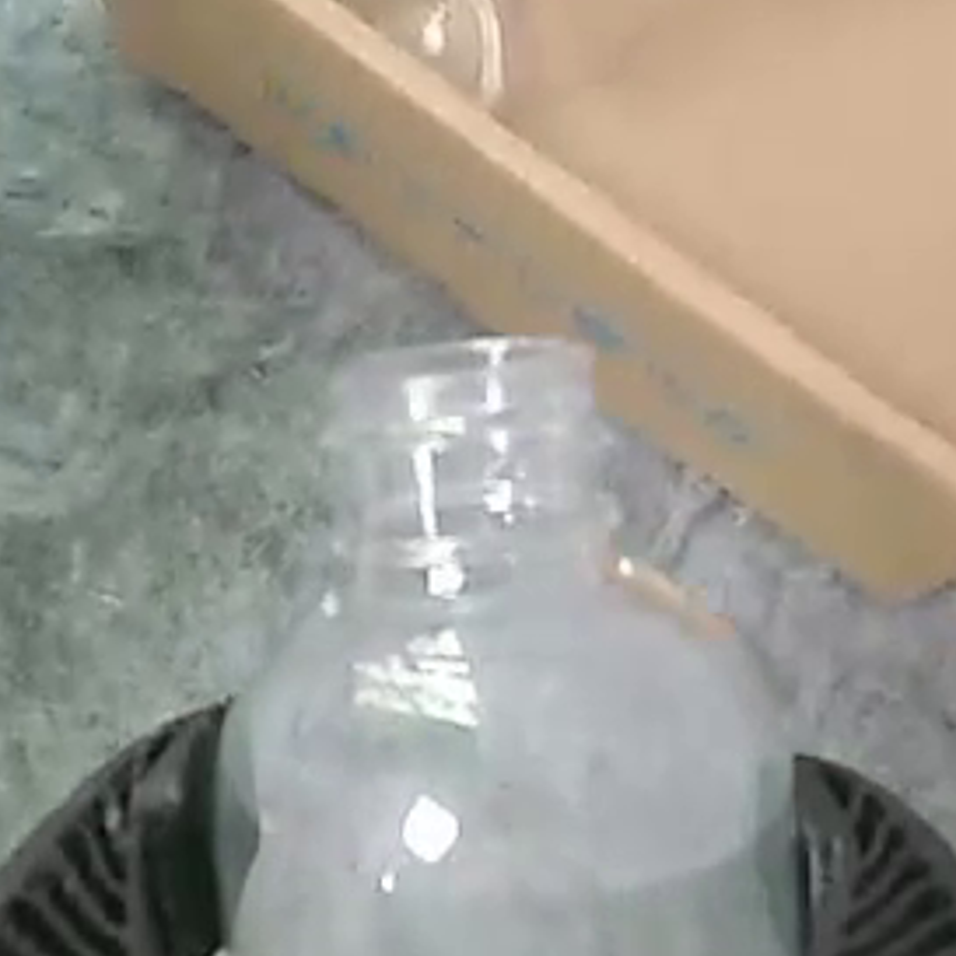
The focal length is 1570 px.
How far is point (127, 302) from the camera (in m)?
0.249
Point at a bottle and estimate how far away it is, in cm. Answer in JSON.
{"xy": [506, 845], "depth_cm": 11.4}
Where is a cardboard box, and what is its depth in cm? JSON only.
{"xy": [887, 250], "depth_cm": 27.0}
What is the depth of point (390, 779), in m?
0.116
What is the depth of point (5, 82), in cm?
25.8
